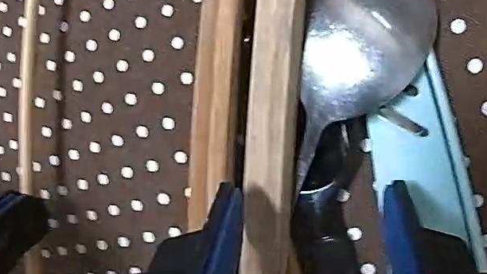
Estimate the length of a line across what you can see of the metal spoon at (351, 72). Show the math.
True span ≈ 3.2 cm
Endpoints: (301, 68), (416, 79)
Apparent span = √((416 - 301)² + (79 - 68)²) = 116 px
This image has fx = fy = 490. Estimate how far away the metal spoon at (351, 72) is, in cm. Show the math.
Depth = focal length · true span / apparent span = 490 · 3.2 / 116 = 13.5 cm
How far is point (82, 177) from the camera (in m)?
0.18
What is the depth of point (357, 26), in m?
0.14
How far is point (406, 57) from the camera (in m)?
0.13
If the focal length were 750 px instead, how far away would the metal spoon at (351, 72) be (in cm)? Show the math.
Depth = focal length · true span / apparent span = 750 · 3.2 / 116 = 20.7 cm
